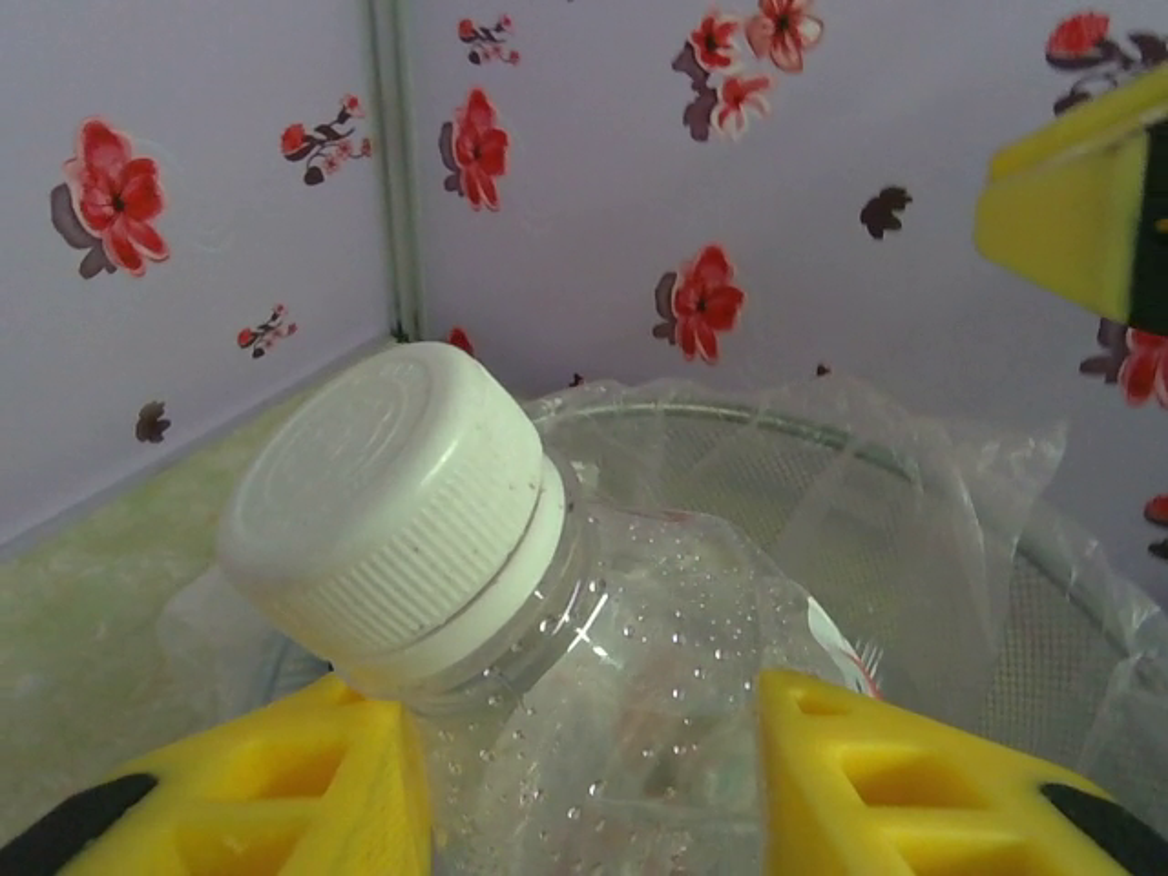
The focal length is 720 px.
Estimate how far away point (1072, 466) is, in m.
0.566
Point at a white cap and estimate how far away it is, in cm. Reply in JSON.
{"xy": [391, 528], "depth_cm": 6.4}
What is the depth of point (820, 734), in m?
0.071
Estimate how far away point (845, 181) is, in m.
0.554
